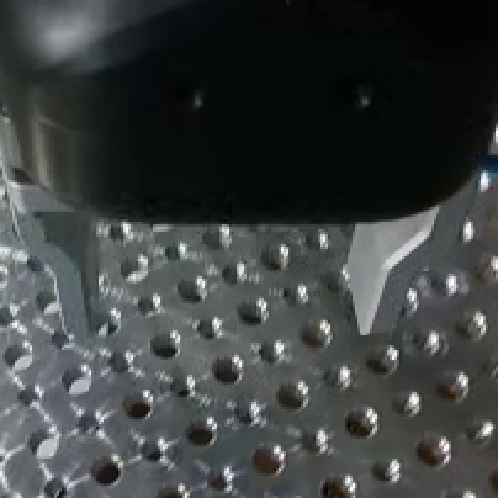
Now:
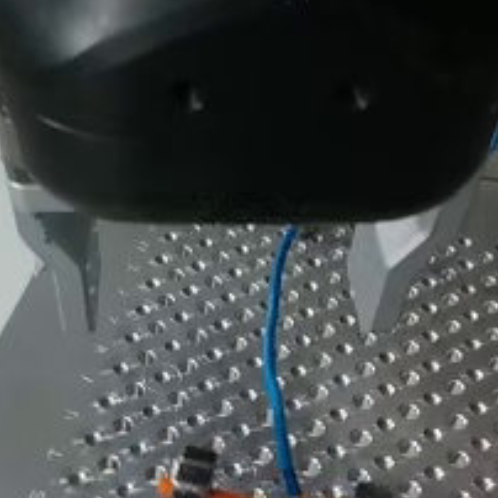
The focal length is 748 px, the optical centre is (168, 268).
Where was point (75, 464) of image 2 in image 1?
out of view
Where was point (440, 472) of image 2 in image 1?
out of view
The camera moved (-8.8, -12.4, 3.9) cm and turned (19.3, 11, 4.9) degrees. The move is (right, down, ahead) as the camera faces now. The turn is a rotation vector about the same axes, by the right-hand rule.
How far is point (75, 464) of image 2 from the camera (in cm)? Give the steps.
In image 1: out of view, so can't triangulate
Depth: about 30.9 cm
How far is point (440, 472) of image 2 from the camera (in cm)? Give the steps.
In image 1: out of view, so can't triangulate
Depth: about 31.3 cm
